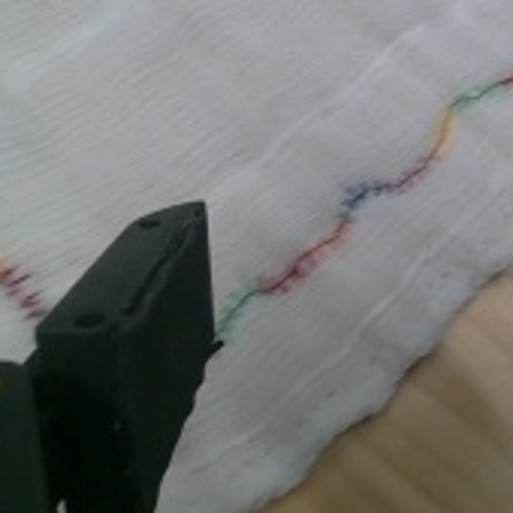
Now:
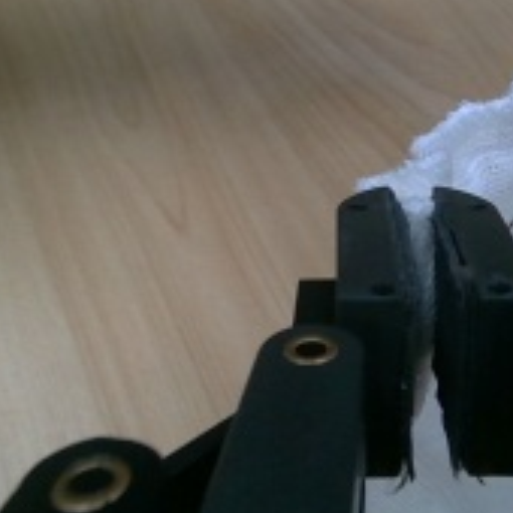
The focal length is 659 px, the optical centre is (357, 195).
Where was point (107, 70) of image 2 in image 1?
out of view
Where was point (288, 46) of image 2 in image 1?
out of view
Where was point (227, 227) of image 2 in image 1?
out of view
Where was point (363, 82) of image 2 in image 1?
out of view
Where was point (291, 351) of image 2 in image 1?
on the gripper
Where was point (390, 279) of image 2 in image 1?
on the gripper
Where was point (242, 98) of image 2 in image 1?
out of view
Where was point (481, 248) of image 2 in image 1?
on the gripper
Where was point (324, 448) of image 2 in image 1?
on the gripper
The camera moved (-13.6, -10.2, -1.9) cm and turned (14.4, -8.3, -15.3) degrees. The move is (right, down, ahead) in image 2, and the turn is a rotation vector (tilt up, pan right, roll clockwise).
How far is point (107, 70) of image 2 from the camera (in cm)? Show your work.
Same point in image 1: out of view, so can't triangulate
Depth ≈ 25.4 cm
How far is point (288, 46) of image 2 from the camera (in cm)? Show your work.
Same point in image 1: out of view, so can't triangulate
Depth ≈ 27.6 cm
